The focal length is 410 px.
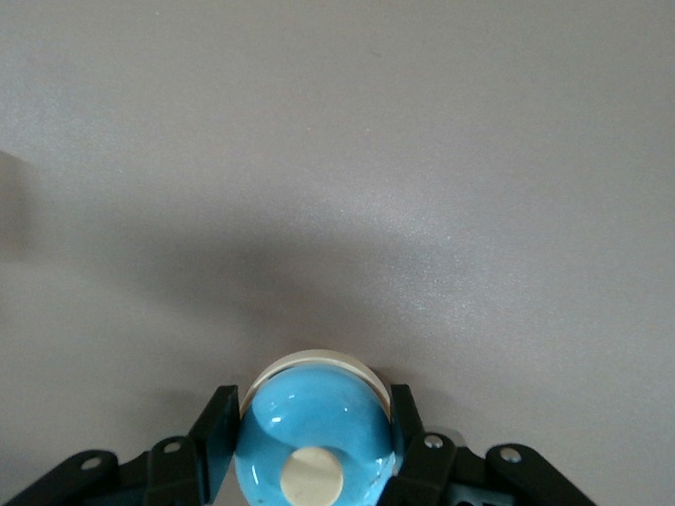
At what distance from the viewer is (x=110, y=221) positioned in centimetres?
16.8

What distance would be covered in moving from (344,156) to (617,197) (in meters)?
0.115

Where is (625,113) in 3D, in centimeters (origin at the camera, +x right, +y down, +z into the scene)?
(12.0, -5.9, 16.9)

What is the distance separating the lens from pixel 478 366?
166 millimetres

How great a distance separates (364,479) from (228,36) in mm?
177

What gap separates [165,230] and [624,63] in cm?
20.4

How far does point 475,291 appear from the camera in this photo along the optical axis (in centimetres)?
16.7

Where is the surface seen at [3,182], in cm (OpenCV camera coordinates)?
(-14.0, -3.0, 16.8)

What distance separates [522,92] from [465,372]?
0.390ft

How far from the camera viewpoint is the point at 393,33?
0.558 ft

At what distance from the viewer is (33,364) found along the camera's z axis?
6.54 inches

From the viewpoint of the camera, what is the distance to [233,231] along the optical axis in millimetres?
168

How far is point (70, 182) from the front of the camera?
0.168m

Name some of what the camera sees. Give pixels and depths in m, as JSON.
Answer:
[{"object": "blue bell", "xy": [310, 436], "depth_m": 0.127}]

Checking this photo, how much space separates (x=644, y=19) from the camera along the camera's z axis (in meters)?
0.171
